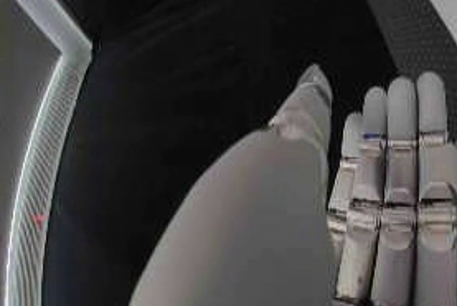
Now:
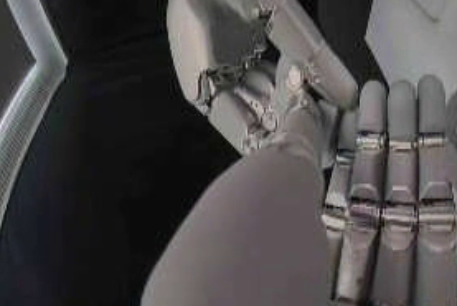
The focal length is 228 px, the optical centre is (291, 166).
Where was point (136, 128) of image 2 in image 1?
[166, 79]
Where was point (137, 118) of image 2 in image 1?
[166, 70]
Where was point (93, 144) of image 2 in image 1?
[128, 107]
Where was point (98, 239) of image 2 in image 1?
[143, 186]
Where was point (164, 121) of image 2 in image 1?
[192, 65]
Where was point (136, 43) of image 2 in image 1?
[154, 8]
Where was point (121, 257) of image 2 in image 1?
[166, 195]
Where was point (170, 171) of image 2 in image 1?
[204, 106]
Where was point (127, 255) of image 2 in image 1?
[172, 192]
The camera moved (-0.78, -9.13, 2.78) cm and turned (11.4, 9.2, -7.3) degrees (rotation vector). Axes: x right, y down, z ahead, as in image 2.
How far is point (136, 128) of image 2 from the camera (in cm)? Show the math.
In image 1: (166, 79)
Lens distortion: too large to triangulate
Estimated depth ≈ 89.9 cm
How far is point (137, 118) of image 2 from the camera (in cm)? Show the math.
In image 1: (166, 70)
Lens distortion: too large to triangulate
Estimated depth ≈ 92.8 cm
